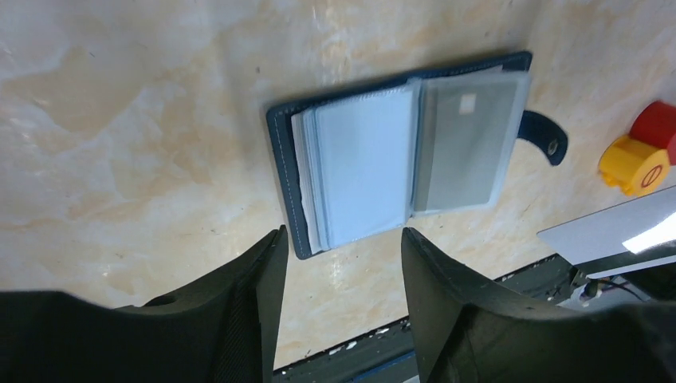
The point at x=340, y=191 lies at roughly 194 millimetres from the camera.
The grey credit card located at x=465, y=140 lies at roughly 208 millimetres from the camera.
The point at x=100, y=281 lies at roughly 175 millimetres from the camera.
The point at x=485, y=24 lies at roughly 188 millimetres from the camera.
